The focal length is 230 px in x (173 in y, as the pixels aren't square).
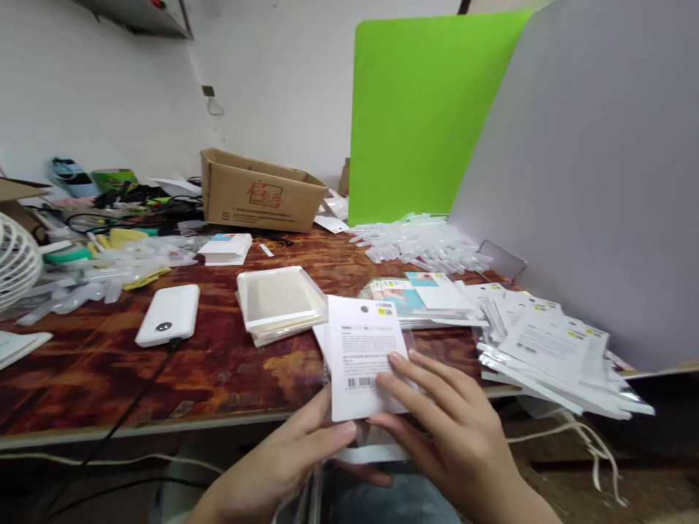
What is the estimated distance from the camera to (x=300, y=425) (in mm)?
170

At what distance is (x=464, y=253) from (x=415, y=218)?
232 mm

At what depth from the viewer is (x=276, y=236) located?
70.9 cm

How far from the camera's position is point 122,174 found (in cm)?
97.0

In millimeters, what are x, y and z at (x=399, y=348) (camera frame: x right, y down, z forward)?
(51, 118, 235)

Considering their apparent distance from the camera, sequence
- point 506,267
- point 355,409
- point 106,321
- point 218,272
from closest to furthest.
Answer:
point 355,409
point 106,321
point 218,272
point 506,267

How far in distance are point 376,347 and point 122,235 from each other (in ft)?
2.204

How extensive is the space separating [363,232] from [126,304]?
2.096 ft

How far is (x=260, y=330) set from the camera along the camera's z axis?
1.095 ft

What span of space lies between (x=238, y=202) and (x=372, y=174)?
1.342ft

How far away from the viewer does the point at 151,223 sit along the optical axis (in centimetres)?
66.6

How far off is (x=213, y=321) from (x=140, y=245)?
34.2 cm

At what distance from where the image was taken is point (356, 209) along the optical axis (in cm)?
76.5

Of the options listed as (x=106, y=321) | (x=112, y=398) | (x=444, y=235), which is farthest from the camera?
(x=444, y=235)

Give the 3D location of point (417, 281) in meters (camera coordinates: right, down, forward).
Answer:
(0.135, 0.053, 0.464)

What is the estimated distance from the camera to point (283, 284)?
42.4 cm

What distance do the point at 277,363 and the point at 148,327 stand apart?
0.210 metres

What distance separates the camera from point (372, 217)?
0.788m

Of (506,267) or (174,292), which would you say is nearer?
(174,292)

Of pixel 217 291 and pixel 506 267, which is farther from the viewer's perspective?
pixel 506 267

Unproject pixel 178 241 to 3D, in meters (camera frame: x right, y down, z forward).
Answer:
(-0.440, -0.071, 0.566)

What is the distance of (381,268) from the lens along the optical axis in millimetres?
575

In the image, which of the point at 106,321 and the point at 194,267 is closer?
the point at 106,321
